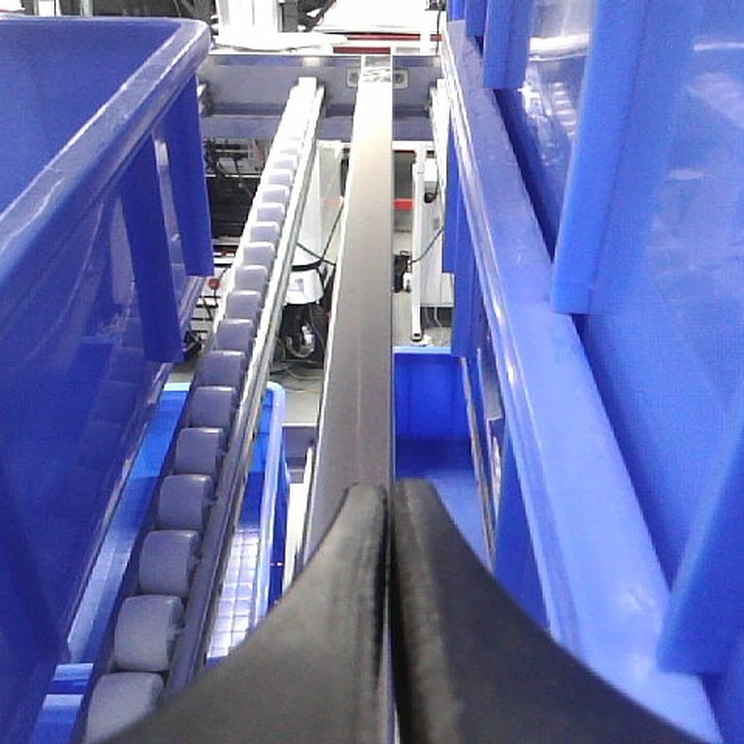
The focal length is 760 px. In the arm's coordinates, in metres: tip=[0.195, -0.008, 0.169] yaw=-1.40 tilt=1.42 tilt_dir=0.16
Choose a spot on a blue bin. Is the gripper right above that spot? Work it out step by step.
Blue bin: pixel (51, 248)
Where the gripper would land: (384, 580)
Gap right in the image ≈ -0.103 m
Gap up in the image ≈ 0.138 m
Image right, in the arm's axes = (cos(yaw), sin(yaw)) = (cos(-1.40), sin(-1.40)) = (0.170, -0.985)
Image up, in the arm's axes = (-sin(yaw), cos(yaw)) = (0.985, 0.170)
Move = gap right * image right + gap up * image up = -0.103 * (0.170, -0.985) + 0.138 * (0.985, 0.170) = (0.118, 0.125) m
Target = tip + move = (0.195, -0.008) + (0.118, 0.125) = (0.313, 0.117) m
Distance to move = sqrt(0.118^2 + 0.125^2) = 0.172 m
Lined up (within 0.02 m)? 0.172 >= 0.02, so no
